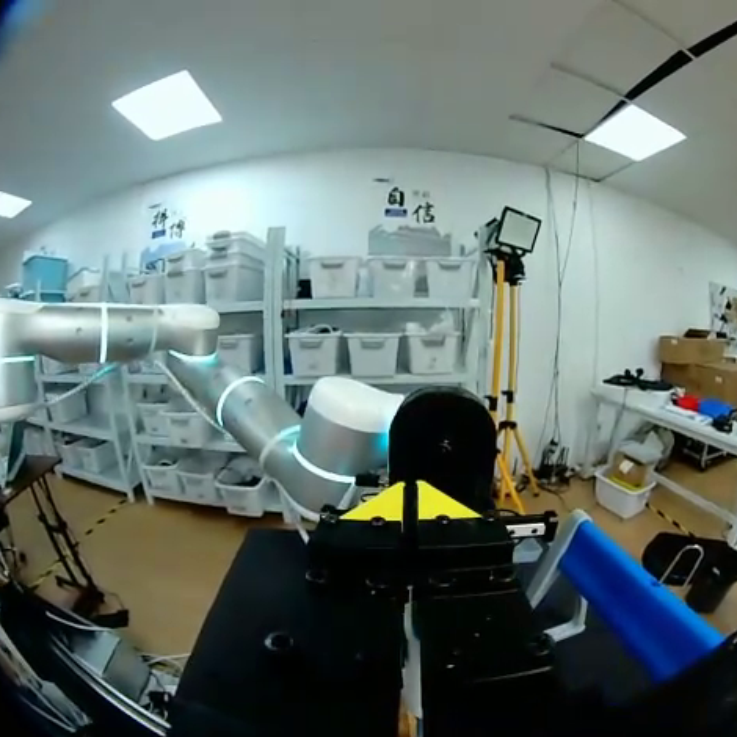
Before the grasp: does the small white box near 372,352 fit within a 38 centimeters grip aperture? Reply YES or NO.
YES
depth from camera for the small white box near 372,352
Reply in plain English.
The depth of the small white box near 372,352 is 170.9 centimeters.
